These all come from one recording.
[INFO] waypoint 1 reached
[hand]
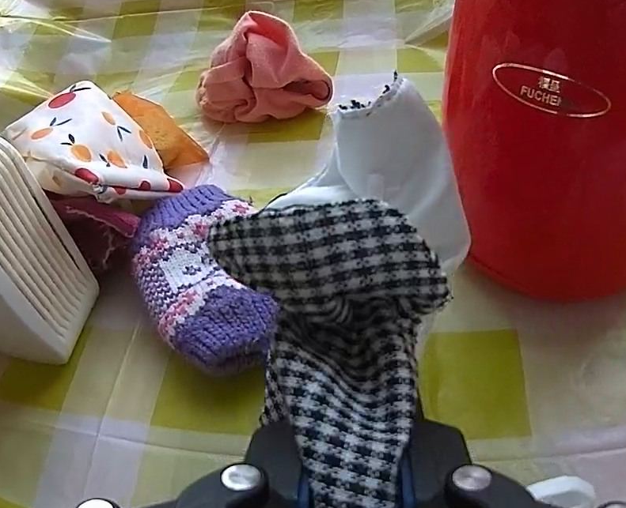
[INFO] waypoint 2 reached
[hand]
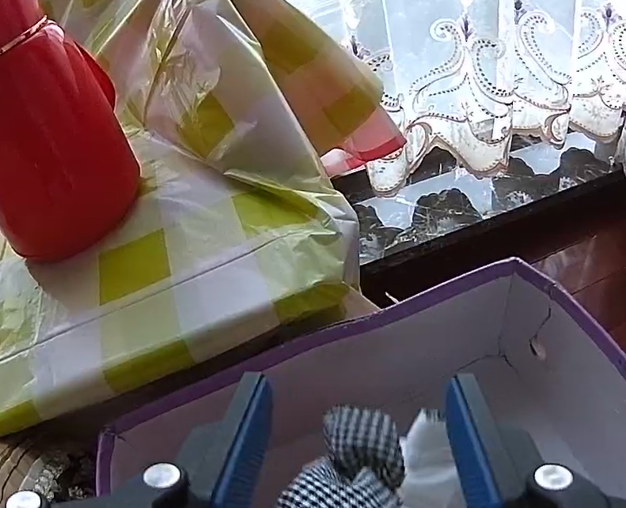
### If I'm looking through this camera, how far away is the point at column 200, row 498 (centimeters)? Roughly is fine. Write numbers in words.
Seven centimetres

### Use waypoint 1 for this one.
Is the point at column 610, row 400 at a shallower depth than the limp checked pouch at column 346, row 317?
No

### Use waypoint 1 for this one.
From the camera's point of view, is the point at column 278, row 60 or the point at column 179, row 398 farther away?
The point at column 278, row 60

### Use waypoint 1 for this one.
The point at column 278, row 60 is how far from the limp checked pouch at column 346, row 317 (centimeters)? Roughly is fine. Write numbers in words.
Twenty-eight centimetres

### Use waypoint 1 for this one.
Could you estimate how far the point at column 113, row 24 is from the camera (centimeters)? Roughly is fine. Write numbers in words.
Fifty-two centimetres

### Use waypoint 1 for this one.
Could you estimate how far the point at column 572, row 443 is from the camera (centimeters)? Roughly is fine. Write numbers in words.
Seventeen centimetres

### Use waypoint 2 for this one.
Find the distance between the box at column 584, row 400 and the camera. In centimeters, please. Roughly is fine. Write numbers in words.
Twenty-eight centimetres

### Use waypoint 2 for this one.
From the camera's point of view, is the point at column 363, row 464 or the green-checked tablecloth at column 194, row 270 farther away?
The green-checked tablecloth at column 194, row 270

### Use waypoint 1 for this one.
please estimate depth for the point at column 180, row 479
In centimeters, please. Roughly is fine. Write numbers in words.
Nineteen centimetres

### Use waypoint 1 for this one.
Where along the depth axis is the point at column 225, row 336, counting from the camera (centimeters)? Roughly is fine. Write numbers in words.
Twenty centimetres

